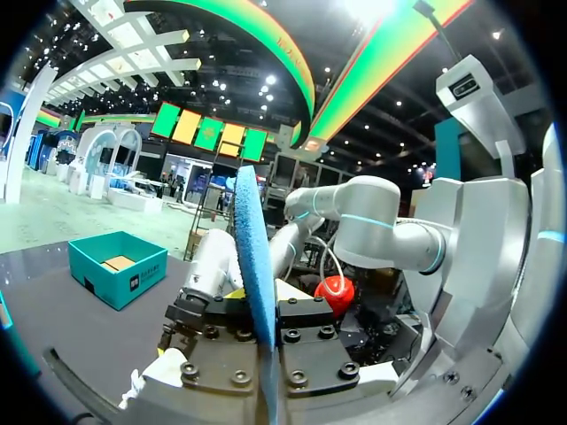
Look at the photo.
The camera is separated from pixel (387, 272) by 109.2 in.
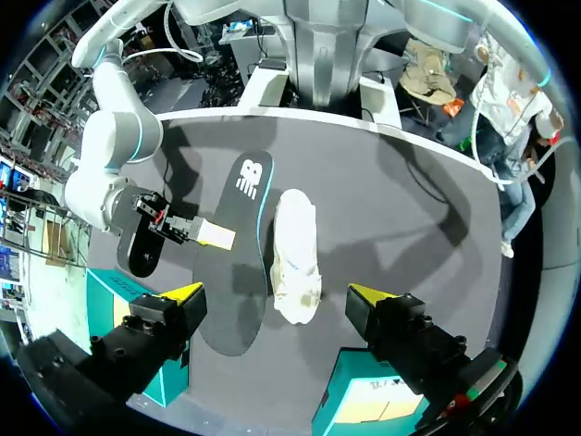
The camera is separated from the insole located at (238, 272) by 8.0 in.
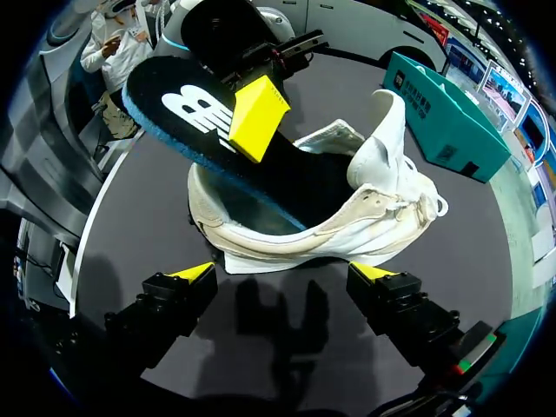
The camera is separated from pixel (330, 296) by 6.8 in.
